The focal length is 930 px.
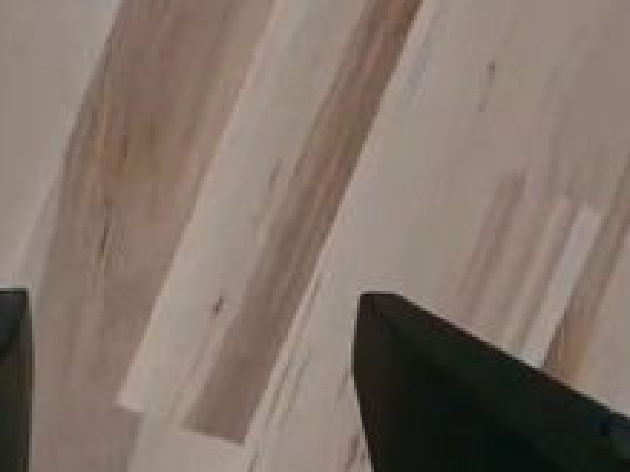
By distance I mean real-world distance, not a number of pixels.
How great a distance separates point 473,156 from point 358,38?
0.055 metres

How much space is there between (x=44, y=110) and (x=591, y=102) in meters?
0.179

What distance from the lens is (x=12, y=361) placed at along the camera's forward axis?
0.088 metres

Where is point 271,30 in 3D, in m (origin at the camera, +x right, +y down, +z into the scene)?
(-0.014, -0.063, 0.287)

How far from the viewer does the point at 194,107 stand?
28.4 cm

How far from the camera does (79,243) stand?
28.0 centimetres

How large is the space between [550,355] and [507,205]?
5.5 centimetres

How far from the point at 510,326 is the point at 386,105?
0.287ft

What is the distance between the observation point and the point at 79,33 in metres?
0.268

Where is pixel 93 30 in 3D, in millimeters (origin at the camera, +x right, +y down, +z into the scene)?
(-66, -61, 269)

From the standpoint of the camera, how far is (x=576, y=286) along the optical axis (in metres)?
0.337

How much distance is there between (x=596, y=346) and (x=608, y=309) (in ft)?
0.044

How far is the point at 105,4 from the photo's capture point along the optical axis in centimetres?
26.9

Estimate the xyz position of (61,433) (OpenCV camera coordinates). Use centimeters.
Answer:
(-8.0, 6.3, 28.9)

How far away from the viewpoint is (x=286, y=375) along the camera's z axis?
0.310 metres

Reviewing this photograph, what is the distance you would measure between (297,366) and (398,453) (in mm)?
215

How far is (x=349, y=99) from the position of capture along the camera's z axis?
0.299m

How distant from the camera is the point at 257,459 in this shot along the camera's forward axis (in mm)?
312
